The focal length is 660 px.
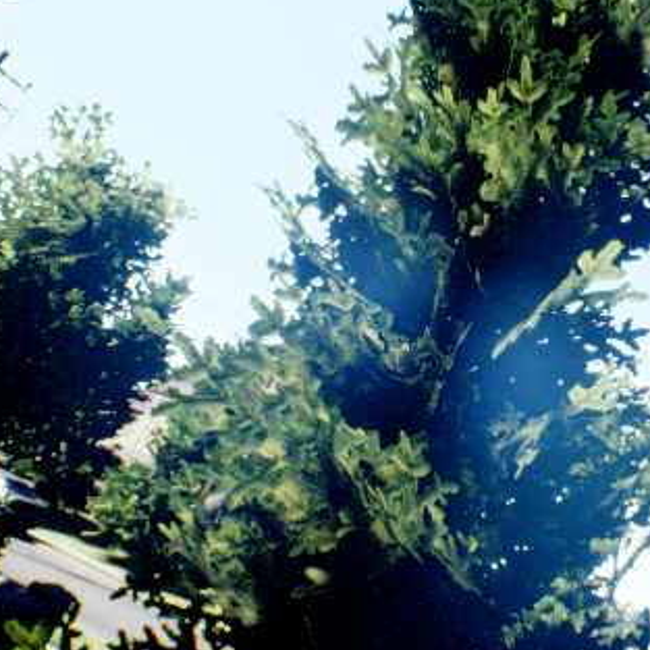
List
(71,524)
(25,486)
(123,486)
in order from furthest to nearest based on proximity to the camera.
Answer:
(71,524), (123,486), (25,486)

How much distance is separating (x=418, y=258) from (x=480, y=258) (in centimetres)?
114

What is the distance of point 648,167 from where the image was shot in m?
5.77

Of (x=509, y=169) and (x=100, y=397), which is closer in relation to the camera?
(x=509, y=169)

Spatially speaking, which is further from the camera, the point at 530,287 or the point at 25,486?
the point at 25,486

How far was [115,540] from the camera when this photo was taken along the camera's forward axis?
106 feet

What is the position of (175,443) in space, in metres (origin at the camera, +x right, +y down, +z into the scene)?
(-5.90, 4.89, 29.60)

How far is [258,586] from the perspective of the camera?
186 inches

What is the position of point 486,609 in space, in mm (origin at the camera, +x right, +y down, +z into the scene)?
(1199, 2058, 4703)

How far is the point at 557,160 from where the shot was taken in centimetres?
467

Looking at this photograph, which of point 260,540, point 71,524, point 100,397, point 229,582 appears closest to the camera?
point 260,540

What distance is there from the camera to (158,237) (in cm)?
988

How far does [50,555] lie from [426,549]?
2217cm

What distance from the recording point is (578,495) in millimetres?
4841

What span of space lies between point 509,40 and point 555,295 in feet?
7.57

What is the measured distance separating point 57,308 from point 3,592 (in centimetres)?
345

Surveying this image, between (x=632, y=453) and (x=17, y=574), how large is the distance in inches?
629

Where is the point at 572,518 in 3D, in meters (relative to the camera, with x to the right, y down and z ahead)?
(1.85, 1.43, 4.69)

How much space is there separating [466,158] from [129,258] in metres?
5.37

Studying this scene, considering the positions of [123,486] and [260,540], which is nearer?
[260,540]

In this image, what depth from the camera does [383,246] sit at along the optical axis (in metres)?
5.52

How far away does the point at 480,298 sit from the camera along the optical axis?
17.0ft

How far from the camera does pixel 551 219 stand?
5012mm
